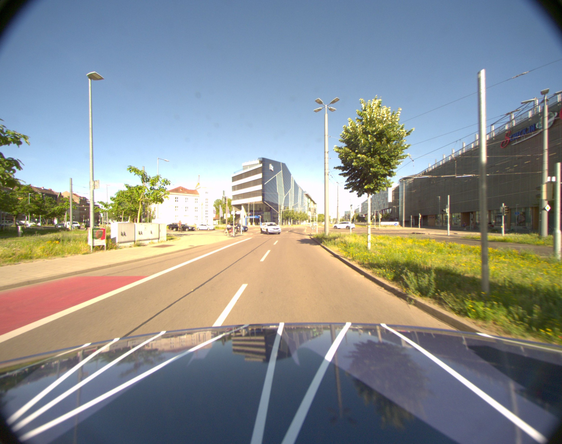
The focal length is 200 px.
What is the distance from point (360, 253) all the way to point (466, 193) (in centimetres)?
6960

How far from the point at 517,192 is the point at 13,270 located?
6716 centimetres

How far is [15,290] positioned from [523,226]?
6587 cm

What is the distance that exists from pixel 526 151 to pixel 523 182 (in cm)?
585

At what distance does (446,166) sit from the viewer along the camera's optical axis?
6897 cm

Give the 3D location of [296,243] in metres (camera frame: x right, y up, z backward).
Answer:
(1.15, -1.59, -16.27)

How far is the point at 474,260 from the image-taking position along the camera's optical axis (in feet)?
27.4

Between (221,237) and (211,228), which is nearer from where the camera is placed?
(221,237)

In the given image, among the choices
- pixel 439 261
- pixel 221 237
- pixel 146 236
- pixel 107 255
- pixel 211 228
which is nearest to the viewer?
pixel 439 261

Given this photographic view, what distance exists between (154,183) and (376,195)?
16.5m

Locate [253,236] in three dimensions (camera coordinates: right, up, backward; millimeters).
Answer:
(-3474, -1521, -23830)

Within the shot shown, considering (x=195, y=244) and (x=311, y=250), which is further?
(x=195, y=244)

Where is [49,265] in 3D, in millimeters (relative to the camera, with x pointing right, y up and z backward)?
(-8724, -1558, -7393)

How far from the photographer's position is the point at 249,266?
7.52 m

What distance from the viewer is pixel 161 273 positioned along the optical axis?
22.5 ft

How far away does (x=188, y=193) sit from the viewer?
255ft

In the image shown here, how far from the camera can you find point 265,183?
6231 cm

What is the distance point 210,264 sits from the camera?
8.06m

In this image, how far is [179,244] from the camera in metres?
14.2

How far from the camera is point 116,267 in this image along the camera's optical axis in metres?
7.54

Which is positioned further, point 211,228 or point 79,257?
point 211,228

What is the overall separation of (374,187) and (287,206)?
214ft

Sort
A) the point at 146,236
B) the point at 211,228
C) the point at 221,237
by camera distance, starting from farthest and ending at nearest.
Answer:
1. the point at 211,228
2. the point at 221,237
3. the point at 146,236
